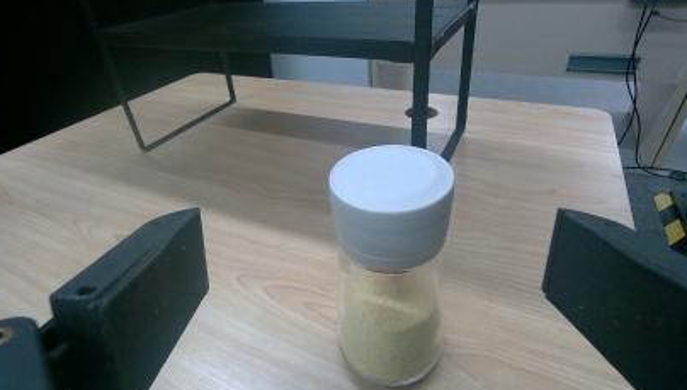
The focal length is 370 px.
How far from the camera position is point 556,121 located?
2.148 ft

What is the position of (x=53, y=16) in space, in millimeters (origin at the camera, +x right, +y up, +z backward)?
(-852, 526, -1079)

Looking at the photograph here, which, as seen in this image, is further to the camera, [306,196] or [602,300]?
[306,196]

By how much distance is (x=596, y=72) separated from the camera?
1553 mm

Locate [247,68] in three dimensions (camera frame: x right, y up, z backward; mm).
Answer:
(-486, 637, -1868)

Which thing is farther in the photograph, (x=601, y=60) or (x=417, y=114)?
(x=601, y=60)

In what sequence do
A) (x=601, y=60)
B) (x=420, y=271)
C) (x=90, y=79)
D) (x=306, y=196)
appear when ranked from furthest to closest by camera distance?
1. (x=601, y=60)
2. (x=90, y=79)
3. (x=306, y=196)
4. (x=420, y=271)

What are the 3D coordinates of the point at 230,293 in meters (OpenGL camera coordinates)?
(-0.111, -0.097, -0.360)

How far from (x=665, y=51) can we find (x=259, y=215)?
177.6 centimetres

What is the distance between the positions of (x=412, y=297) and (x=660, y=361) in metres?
0.177

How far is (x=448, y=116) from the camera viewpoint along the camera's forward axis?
700 mm

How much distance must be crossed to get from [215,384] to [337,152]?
0.394 m

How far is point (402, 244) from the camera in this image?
0.217 metres

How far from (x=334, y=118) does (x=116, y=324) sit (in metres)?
0.685

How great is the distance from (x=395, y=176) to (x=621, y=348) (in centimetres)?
16.7

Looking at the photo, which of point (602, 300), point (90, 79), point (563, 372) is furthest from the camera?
point (90, 79)

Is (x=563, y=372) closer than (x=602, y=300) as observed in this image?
No

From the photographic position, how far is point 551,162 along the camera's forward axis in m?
0.537

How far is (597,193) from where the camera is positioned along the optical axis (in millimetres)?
466

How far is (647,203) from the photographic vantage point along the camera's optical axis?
1.606 meters

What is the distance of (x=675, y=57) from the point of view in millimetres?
1445

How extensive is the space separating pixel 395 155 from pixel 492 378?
0.181 metres

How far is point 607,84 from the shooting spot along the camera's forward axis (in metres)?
1.661
